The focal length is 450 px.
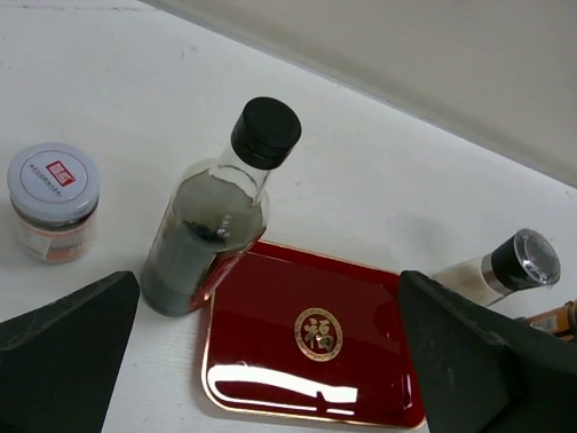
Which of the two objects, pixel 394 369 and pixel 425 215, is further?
pixel 425 215

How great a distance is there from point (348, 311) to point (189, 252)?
25.0cm

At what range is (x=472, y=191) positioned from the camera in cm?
67.9

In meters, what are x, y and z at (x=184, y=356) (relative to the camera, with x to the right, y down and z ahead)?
(-0.092, 0.125, 0.391)

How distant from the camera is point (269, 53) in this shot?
2.069ft

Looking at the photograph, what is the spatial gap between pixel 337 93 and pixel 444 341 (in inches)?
22.90

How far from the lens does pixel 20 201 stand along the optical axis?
303 mm

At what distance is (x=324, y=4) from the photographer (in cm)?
59.3

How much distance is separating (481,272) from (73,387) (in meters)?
0.470

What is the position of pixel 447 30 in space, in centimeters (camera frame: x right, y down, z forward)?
(21.1, -24.7, 60.3)

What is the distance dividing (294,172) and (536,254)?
0.278 m

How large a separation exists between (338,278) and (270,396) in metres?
0.153

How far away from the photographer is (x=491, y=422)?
0.276 ft

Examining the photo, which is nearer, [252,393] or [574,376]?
[574,376]

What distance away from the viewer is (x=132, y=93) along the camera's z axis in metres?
0.500

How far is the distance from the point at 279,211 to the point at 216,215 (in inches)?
9.68

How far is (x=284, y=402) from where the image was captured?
0.407 m

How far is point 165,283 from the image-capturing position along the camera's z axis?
0.341m

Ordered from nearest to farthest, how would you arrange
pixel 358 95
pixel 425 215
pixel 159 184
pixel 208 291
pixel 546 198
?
pixel 208 291 → pixel 159 184 → pixel 425 215 → pixel 358 95 → pixel 546 198

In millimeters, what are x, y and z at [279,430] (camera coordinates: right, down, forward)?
(-8, 194, 396)

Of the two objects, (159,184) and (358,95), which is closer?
(159,184)

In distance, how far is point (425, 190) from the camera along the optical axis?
0.635 metres

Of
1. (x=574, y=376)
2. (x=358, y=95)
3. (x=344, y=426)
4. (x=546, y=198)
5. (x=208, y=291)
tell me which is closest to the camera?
(x=574, y=376)
